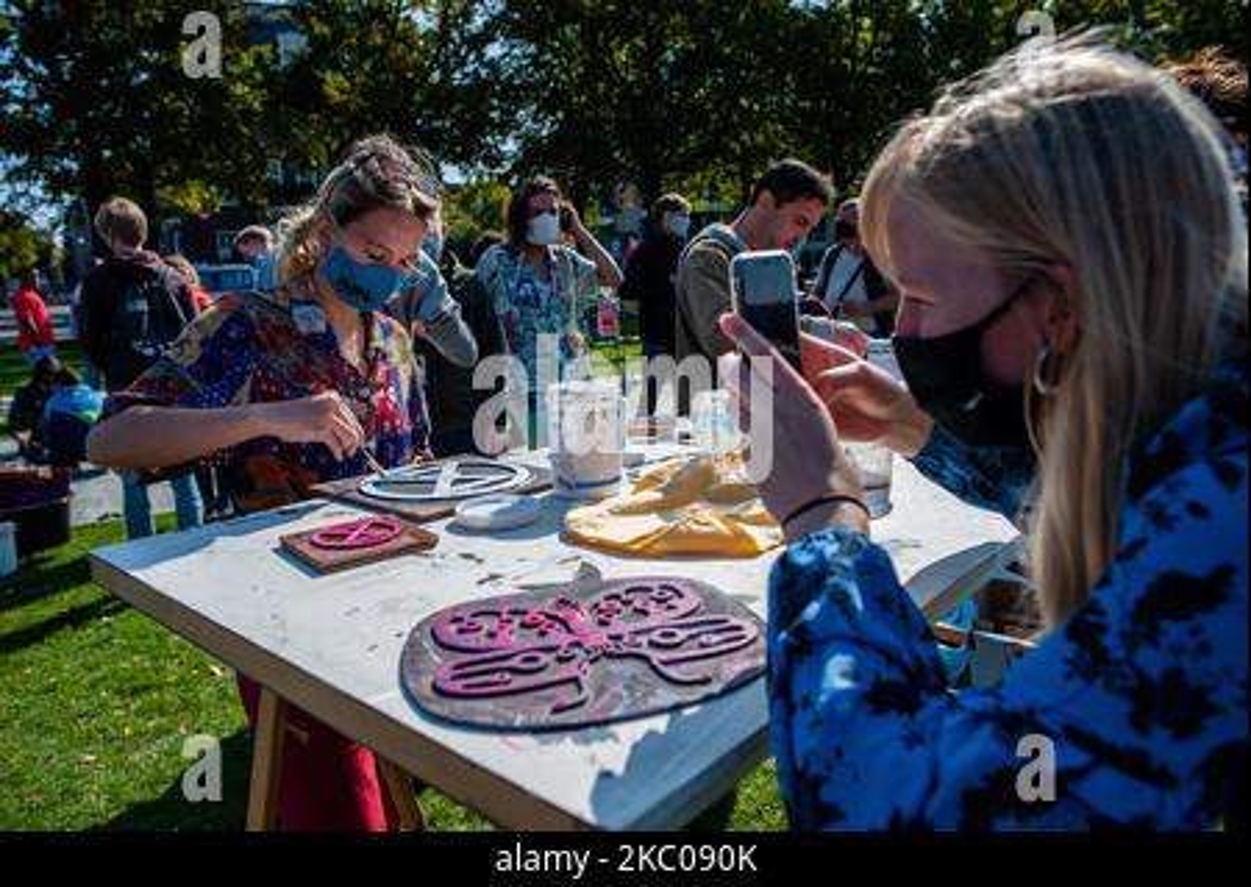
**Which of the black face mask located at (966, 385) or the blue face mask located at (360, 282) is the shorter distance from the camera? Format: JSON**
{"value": "black face mask"}

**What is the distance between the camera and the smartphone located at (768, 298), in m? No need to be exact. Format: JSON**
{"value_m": 1.5}

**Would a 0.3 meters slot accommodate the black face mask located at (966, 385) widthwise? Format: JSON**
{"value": true}

